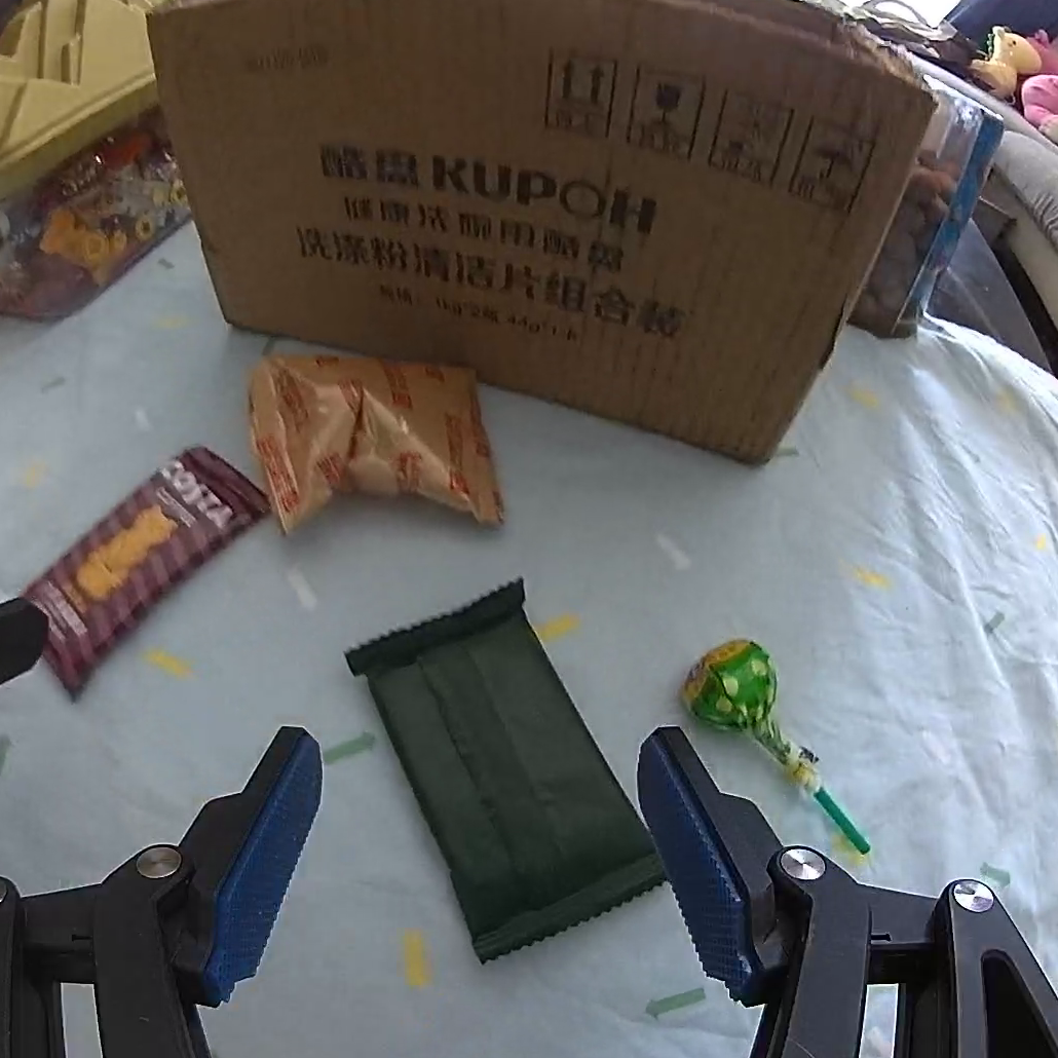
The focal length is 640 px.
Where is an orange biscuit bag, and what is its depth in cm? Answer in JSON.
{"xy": [370, 426], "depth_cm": 17.7}
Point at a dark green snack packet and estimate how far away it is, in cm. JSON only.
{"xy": [541, 839], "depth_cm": 14.3}
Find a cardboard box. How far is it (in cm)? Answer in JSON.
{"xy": [615, 190], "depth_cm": 14.3}
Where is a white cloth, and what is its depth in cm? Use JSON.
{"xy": [923, 561], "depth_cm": 19.5}
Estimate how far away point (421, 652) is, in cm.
16.5
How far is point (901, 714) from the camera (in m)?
0.17
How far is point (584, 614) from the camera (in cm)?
18.3
